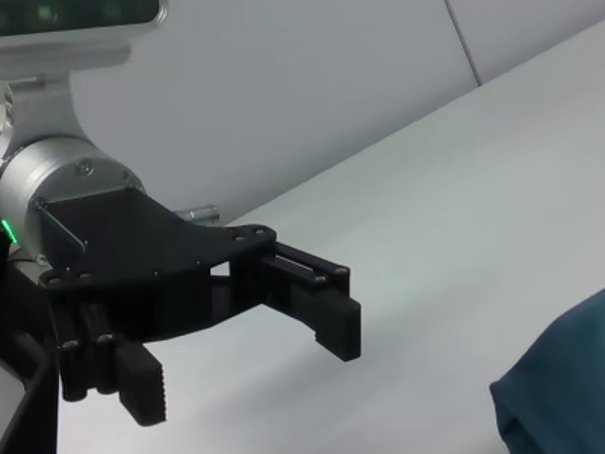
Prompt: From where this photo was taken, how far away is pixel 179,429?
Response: approximately 56.7 cm

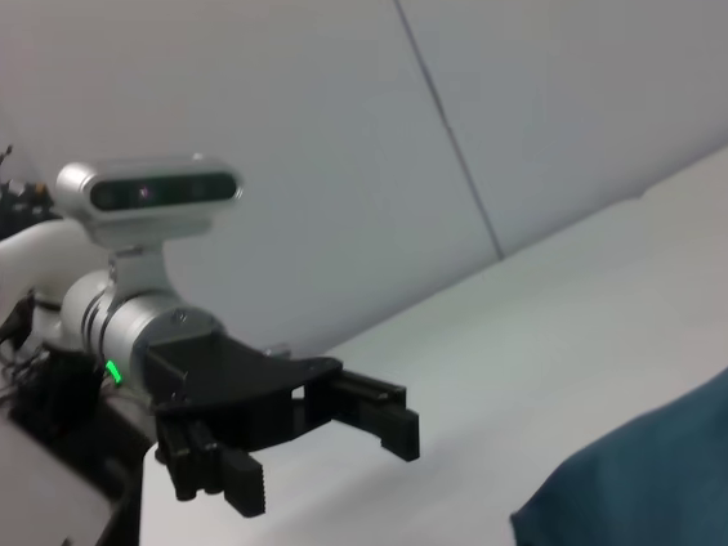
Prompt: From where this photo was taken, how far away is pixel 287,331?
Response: approximately 89.6 cm

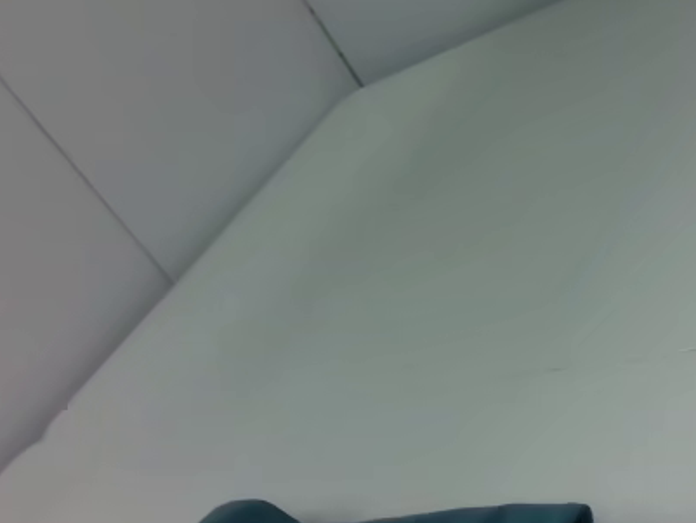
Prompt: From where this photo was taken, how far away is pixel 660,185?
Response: approximately 64.4 cm

